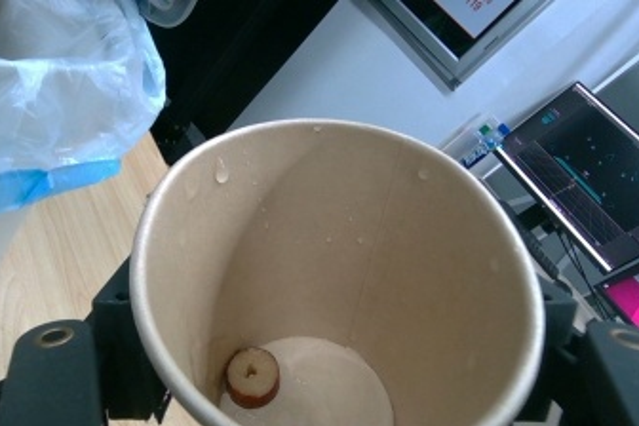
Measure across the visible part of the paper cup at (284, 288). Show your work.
Real size ~ 6.9 cm
Opposite edges: (130, 288), (539, 288)
Size in the image = 539 - 130 = 409 px
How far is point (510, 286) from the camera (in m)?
0.076
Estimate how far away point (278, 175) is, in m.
0.104
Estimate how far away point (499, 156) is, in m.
1.614
